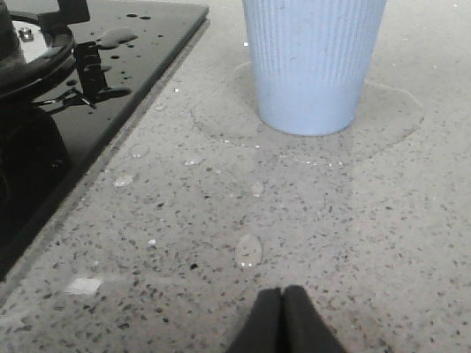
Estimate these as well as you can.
the light-blue cup at 311,46 side relative to gripper (left/right):
right
the light-blue cup at 311,46 approach-axis distance ahead of gripper:
4.6 in
